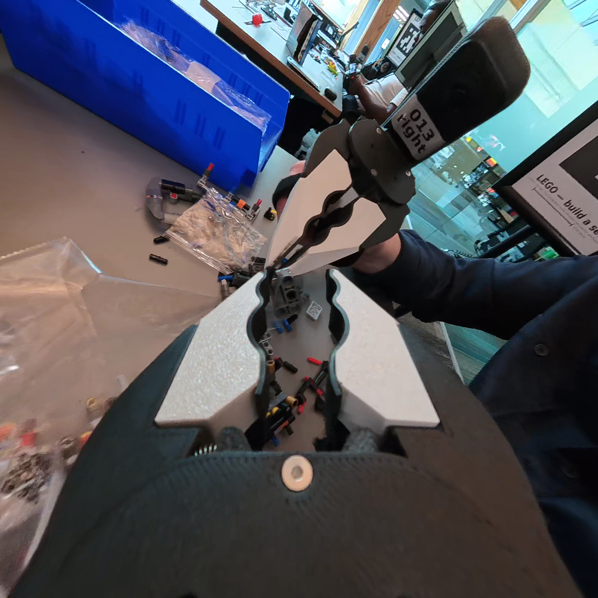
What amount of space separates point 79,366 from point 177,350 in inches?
5.78

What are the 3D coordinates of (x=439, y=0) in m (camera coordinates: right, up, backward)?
(0.778, 1.657, -1.391)

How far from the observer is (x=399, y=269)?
343mm

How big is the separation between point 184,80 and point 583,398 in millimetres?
520

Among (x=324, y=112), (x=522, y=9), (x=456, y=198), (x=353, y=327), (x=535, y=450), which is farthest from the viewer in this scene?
(x=456, y=198)

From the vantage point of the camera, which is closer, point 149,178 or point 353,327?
point 353,327

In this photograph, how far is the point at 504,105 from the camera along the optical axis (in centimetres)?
14.2

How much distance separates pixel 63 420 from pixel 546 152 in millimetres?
793

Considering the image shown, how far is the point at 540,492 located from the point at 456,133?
338 mm

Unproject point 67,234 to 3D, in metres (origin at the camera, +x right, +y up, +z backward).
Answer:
(-0.199, 0.055, -0.216)

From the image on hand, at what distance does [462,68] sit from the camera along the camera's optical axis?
142 mm

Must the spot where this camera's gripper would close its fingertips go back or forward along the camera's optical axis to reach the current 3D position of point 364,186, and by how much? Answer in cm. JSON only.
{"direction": "forward", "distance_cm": 4.3}

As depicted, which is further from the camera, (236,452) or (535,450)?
(535,450)

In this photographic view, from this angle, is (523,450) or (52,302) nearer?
(52,302)

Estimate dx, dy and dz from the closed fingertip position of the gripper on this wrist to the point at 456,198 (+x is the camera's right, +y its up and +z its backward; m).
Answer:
(2.522, 1.602, -3.875)

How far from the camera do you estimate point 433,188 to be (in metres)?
4.051

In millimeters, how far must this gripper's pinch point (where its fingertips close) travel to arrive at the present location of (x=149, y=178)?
264

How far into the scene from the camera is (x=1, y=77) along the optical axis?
26.6 cm

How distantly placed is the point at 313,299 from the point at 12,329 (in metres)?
0.267

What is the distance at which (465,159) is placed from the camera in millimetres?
3862

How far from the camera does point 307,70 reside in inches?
54.95

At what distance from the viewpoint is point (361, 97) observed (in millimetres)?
1526

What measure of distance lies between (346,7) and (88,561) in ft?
20.393

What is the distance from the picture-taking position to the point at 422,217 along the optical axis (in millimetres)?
3348

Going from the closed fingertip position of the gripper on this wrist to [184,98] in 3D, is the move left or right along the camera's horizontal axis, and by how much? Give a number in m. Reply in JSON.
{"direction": "left", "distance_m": 0.125}

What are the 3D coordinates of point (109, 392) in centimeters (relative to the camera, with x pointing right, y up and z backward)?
(-13.1, -6.5, -17.4)

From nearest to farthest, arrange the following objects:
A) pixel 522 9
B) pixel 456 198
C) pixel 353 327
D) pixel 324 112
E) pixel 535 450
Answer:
pixel 353 327 → pixel 535 450 → pixel 324 112 → pixel 522 9 → pixel 456 198
